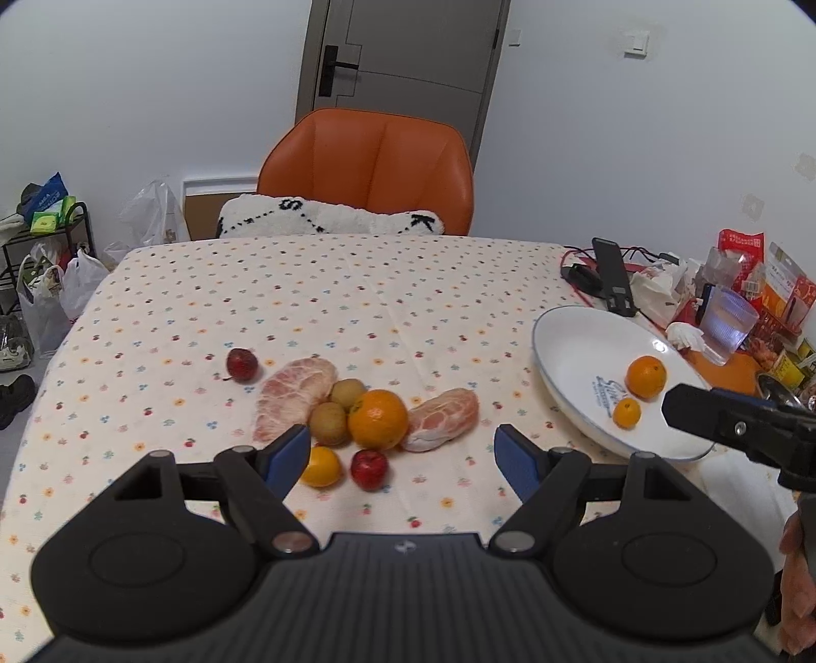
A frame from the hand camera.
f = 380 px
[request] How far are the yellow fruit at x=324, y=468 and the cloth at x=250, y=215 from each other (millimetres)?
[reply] about 650 millimetres
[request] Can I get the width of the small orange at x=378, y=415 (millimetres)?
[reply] about 37 millimetres
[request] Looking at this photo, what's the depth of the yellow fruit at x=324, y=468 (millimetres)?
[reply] about 205 millimetres
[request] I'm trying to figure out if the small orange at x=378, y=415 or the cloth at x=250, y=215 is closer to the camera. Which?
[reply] the small orange
